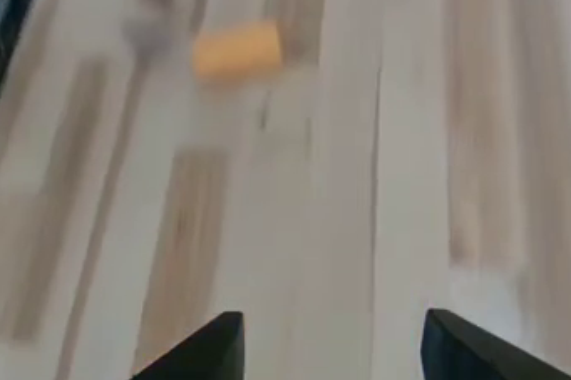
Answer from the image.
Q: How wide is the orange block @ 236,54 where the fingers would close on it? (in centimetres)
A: 3.5 cm
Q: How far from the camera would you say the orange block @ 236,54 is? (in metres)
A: 0.373 m
